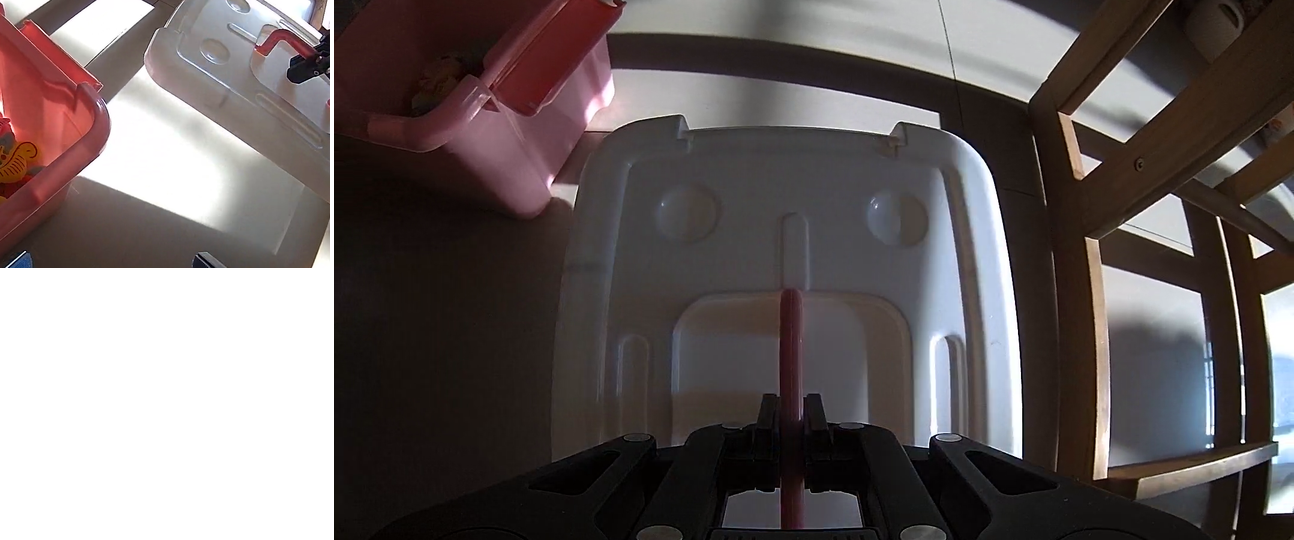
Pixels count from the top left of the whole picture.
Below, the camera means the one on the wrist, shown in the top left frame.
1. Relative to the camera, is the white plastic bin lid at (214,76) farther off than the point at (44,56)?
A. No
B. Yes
B
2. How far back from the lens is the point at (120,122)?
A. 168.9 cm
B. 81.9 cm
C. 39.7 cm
C
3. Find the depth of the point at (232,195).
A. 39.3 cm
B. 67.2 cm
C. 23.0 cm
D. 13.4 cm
A
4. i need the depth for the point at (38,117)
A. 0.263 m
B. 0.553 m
A
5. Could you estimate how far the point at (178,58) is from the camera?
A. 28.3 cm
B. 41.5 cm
A
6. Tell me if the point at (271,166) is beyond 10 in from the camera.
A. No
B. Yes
B
